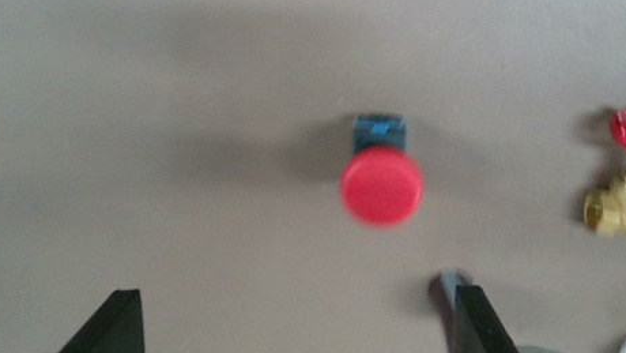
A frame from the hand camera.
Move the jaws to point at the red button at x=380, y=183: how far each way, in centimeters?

3.1 centimeters to the right; 1.7 centimeters up.

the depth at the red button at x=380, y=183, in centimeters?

Roughly 24.3 centimeters.

